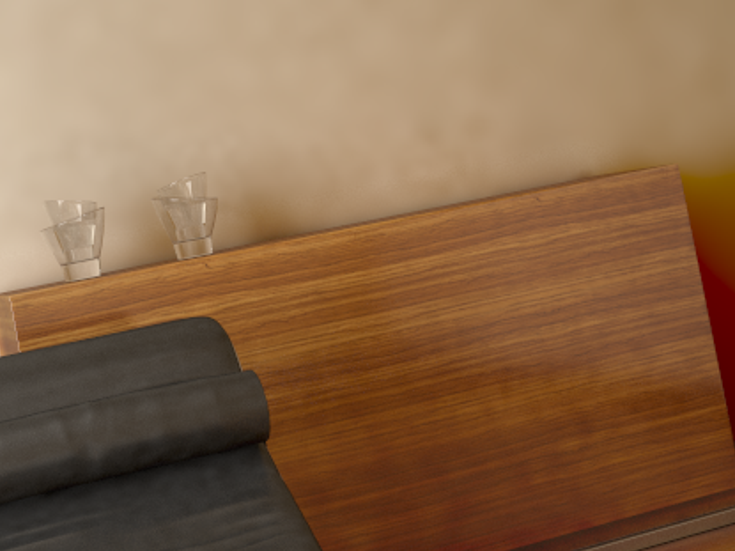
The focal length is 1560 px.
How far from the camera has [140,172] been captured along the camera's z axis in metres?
3.91

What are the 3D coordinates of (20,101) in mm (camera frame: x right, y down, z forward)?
(-857, -428, 3814)

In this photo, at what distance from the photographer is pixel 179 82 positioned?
3945mm

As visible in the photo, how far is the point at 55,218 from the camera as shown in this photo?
3.53m

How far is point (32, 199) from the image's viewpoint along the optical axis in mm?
3822

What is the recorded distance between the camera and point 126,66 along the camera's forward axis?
3902 millimetres

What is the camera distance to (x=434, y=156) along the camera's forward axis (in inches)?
164

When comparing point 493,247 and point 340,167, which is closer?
point 493,247

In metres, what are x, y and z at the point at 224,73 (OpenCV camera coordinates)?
(-0.37, -0.52, 3.98)

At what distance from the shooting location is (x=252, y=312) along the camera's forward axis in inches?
140

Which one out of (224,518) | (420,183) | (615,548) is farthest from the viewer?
(420,183)

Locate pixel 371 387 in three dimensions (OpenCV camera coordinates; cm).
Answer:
(1, 25, 364)

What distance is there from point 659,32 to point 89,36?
5.30 ft

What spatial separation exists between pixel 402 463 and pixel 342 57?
1.10 m

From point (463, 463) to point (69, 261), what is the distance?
3.37ft

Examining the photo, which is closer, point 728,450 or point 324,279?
point 324,279

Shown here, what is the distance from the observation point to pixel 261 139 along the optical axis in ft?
13.2

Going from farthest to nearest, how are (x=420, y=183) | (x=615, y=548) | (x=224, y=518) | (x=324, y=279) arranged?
(x=420, y=183) > (x=615, y=548) > (x=324, y=279) > (x=224, y=518)

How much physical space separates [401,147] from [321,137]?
0.73ft

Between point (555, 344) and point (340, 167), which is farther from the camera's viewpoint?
point (340, 167)

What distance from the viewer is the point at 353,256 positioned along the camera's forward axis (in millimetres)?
3631

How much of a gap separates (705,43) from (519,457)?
1.42 m

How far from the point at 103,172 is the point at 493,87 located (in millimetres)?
1093
